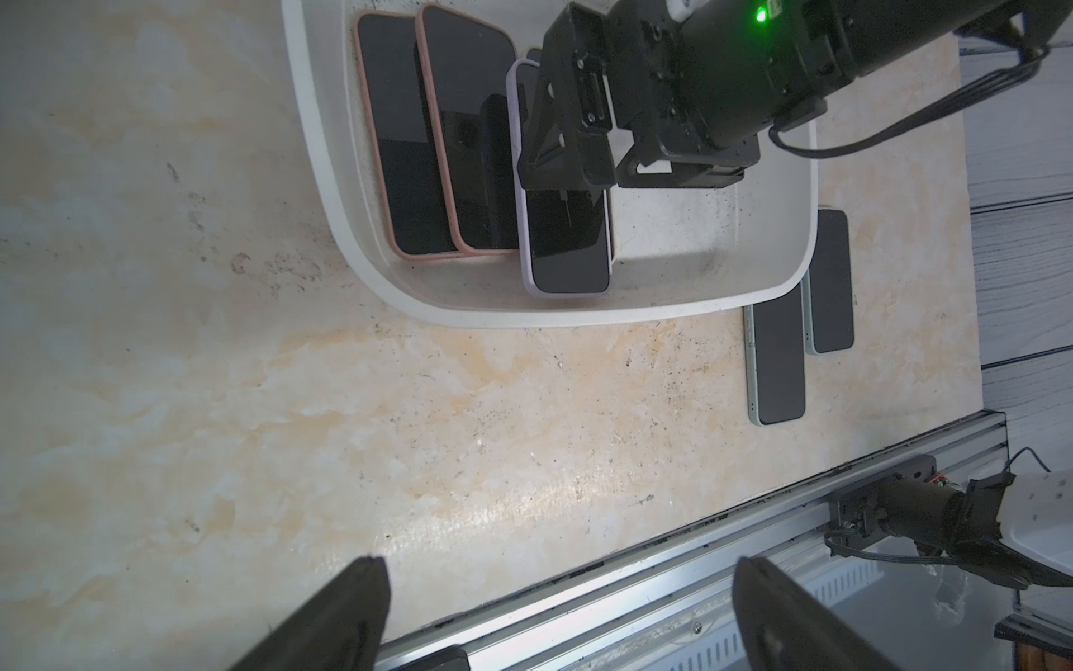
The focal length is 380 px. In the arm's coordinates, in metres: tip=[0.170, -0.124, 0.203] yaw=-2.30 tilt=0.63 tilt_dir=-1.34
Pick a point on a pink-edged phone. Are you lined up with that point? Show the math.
Pink-edged phone: pixel (385, 33)
Going straight down, the gripper lands at: (444, 433)
Gap right in the picture: about -0.042 m
Gap up in the picture: about 0.245 m
Picture right, in the arm's axes = (cos(yaw), sin(yaw)) = (cos(-2.30), sin(-2.30)) = (-0.666, -0.746)
Picture up, in the arm's axes = (-sin(yaw), cos(yaw)) = (0.746, -0.666)
Move = gap right * picture right + gap up * picture up = -0.042 * (-0.666, -0.746) + 0.245 * (0.746, -0.666) = (0.211, -0.132) m
Target = tip + move = (0.170, -0.124) + (0.211, -0.132) = (0.381, -0.256) m
Distance to move = sqrt(0.211^2 + (-0.132)^2) = 0.249 m
Lined up (within 0.02 m)? 0.249 >= 0.02, so no
